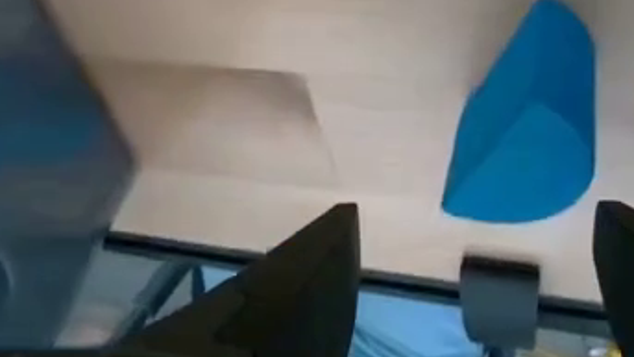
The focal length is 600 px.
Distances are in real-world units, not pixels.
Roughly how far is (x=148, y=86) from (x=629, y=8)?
122 millimetres

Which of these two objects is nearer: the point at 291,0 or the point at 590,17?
the point at 590,17

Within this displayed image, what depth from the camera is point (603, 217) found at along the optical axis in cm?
9.6

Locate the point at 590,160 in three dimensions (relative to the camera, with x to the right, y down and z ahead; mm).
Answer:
(47, -3, 96)

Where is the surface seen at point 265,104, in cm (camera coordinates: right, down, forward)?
(-1.3, -1.9, 15.8)

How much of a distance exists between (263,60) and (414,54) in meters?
0.04

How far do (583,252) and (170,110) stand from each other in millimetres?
125

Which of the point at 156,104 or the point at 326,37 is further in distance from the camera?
the point at 156,104

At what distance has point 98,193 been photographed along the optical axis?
185 millimetres

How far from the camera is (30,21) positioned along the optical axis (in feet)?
0.49

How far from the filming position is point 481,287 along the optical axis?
18.8cm

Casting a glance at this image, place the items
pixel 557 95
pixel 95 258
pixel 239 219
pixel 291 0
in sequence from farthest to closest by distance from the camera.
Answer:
1. pixel 239 219
2. pixel 95 258
3. pixel 291 0
4. pixel 557 95

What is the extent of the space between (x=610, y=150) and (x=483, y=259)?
65 millimetres

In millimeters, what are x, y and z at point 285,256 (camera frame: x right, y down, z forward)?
(-4, 10, 83)

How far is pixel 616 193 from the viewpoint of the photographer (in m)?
0.14

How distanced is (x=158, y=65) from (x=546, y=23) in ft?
0.33

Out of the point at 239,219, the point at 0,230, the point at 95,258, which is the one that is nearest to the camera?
the point at 0,230

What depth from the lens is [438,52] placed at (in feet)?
0.41

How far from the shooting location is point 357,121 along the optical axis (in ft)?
0.50

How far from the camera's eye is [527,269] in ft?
0.60

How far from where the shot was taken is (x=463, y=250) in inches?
7.30

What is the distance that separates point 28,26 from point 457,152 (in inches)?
4.15

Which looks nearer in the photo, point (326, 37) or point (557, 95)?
point (557, 95)
